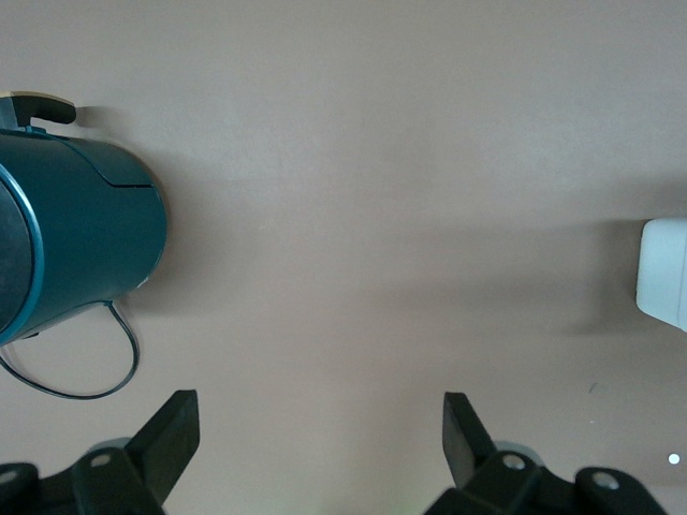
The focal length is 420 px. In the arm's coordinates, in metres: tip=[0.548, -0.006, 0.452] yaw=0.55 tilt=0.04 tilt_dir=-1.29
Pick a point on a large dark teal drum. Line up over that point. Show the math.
Large dark teal drum: at (84, 224)
Where the gripper would land: (343, 266)
Error right in the image ≈ -0.258 m
Error up in the image ≈ 0.073 m
Image right, in the arm's axes = (cos(yaw), sin(yaw)) = (cos(0.55), sin(0.55)) = (0.853, 0.523)
Image up, in the arm's axes = (-sin(yaw), cos(yaw)) = (-0.523, 0.853)
Move = error right × image right + error up × image up = -0.258 × (0.853, 0.523) + 0.073 × (-0.523, 0.853) = (-0.258, -0.073) m
Goal = tip + move = (0.548, -0.006) + (-0.258, -0.073) = (0.290, -0.079) m
Distance to move = √((-0.258)² + (-0.073)²) = 0.268 m
Lined up to begin with (within 0.02 m)? 0.268 ≥ 0.02, so no
